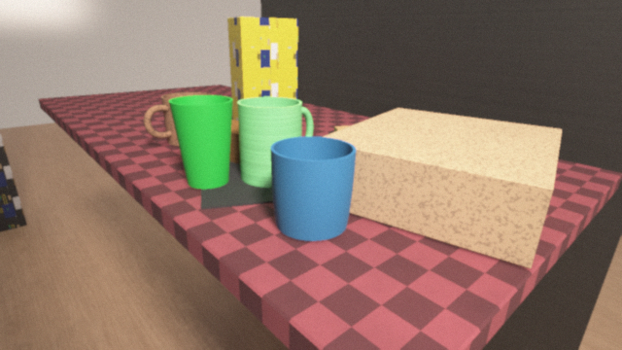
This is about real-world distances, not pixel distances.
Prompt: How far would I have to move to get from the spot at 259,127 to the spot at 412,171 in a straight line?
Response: approximately 18.1 cm

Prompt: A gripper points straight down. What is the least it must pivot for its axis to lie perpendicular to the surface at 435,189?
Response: approximately 90 deg

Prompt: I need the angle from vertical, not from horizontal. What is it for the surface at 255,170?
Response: approximately 0 deg

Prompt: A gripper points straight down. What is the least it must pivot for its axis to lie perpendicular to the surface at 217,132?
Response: approximately 84 deg

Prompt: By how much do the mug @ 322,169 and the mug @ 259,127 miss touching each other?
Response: approximately 3.0 cm

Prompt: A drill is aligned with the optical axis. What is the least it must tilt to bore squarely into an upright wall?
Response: approximately 21 deg

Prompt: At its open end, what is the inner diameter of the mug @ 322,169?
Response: approximately 7.3 cm

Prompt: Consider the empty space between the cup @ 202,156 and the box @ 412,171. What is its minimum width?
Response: approximately 10.7 cm

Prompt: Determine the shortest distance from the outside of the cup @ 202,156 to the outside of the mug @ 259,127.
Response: approximately 0.6 cm

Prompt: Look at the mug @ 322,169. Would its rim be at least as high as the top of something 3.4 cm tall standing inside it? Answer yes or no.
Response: yes

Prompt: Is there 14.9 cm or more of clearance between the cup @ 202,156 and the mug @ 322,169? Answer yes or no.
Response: no

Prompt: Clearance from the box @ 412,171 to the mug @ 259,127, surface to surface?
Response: approximately 4.7 cm

